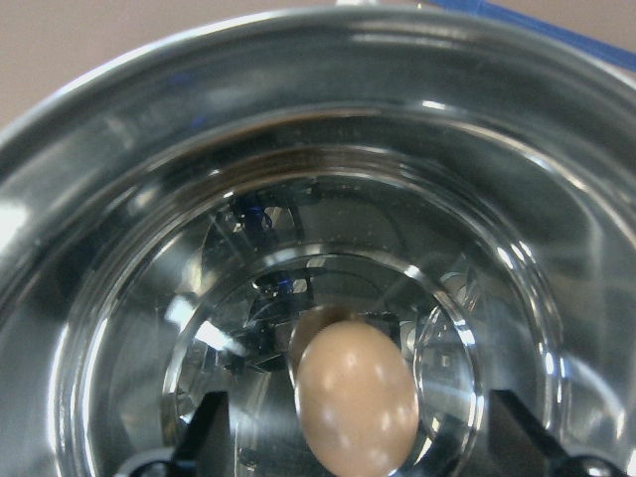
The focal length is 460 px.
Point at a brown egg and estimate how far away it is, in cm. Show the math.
Location: (356, 397)
Edges: (296, 398), (416, 398)
Size in the image = 416 - 296 = 120 px
Physical size: about 4.1 cm
Depth = focal length * physical size / size in the image = 460 * 4.1 / 120 = 15.7 cm
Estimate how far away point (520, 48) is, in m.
0.10
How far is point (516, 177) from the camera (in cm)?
13.8
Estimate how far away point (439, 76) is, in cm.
11.0
